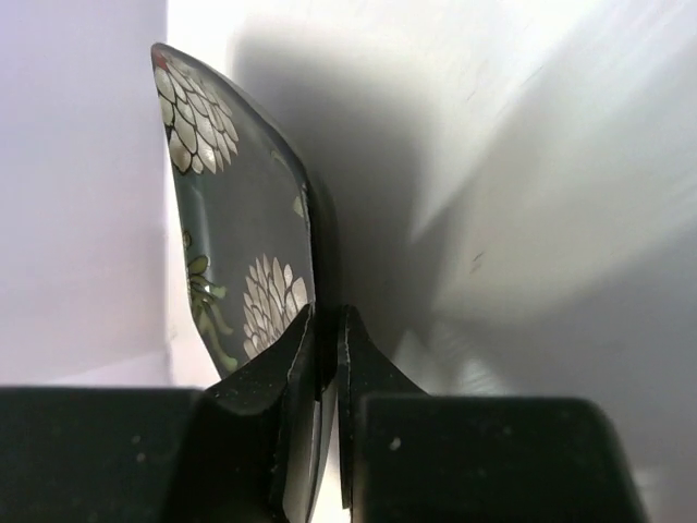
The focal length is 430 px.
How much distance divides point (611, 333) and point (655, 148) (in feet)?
0.124

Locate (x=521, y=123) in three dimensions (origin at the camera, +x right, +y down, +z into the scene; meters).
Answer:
(0.040, -0.033, 0.098)

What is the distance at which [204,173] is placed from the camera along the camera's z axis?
0.218m

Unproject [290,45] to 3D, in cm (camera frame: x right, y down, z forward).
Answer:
(-2.6, -9.8, 18.6)

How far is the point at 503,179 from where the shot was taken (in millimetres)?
105

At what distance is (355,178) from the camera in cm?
16.2

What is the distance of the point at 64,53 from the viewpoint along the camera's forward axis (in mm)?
390

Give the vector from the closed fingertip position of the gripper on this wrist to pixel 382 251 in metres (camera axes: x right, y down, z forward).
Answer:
(0.019, -0.023, 0.006)

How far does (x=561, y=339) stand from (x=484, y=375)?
30 mm

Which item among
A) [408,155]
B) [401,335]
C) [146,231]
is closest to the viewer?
[408,155]

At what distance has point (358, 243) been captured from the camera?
0.169 m

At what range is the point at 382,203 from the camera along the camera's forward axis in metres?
0.150

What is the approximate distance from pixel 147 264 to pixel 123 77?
0.379 m

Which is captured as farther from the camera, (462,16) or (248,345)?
(248,345)

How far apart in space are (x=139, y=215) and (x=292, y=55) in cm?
52.4

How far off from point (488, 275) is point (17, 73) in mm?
473

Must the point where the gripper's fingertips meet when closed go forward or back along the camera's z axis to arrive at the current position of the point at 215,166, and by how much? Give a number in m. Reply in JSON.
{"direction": "forward", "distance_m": 0.059}

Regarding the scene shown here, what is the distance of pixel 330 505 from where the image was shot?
212mm

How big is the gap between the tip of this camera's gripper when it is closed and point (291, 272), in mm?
40

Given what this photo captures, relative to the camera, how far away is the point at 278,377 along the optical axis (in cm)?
8.4

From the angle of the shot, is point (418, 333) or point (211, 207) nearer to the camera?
point (418, 333)

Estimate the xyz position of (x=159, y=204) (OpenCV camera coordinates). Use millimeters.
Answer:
(-279, -94, 625)

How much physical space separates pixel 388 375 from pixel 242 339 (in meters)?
0.170

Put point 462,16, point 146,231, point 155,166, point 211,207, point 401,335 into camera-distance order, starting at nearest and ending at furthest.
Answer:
point 462,16 → point 401,335 → point 211,207 → point 155,166 → point 146,231

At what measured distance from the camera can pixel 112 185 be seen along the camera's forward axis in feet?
1.824

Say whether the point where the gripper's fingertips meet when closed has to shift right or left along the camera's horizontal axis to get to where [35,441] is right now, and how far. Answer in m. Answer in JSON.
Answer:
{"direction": "left", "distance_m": 0.017}

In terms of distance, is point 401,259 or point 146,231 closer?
point 401,259
